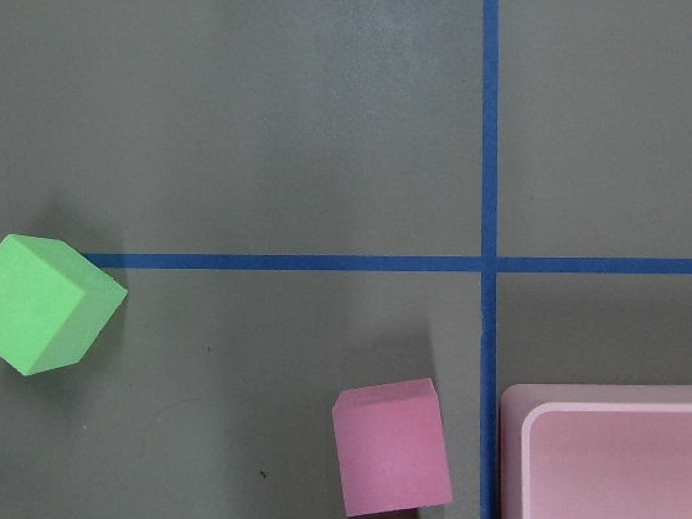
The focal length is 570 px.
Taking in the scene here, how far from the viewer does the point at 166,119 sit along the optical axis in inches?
15.18

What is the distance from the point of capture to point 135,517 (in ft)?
1.266

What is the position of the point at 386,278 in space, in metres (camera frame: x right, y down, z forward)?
(0.026, 0.012, 0.373)

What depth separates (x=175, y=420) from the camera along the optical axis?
0.384m

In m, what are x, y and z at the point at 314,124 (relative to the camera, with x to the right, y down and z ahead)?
(-0.021, -0.089, 0.377)

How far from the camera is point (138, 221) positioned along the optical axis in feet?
1.269

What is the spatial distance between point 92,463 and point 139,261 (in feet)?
0.460

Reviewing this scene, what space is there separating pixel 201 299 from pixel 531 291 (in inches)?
8.51

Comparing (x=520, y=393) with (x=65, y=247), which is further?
(x=65, y=247)

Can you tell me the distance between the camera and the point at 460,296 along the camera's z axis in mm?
370

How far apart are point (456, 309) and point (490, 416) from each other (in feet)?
0.240

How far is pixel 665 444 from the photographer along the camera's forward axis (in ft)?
1.184

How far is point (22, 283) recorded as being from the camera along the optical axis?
331 mm

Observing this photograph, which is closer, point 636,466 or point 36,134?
point 636,466

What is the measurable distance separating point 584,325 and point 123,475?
32.0cm

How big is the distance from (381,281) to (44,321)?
20.3 centimetres

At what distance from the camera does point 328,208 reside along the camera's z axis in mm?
376

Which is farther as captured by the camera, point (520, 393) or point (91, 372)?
point (91, 372)

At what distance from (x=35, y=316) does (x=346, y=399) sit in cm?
18.7

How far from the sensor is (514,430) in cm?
32.6

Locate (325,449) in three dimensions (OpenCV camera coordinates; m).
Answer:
(-0.013, 0.124, 0.376)
